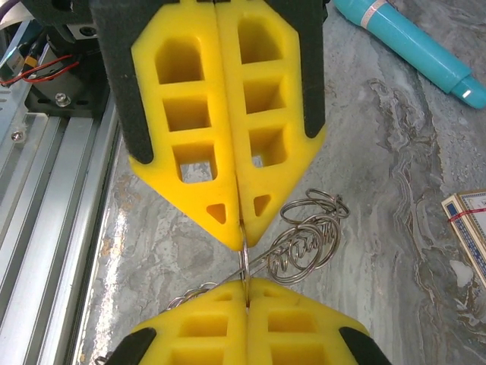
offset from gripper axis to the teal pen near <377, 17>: 16.4 centimetres right, 10.2 centimetres up.
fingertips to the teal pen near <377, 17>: 39.4 centimetres.
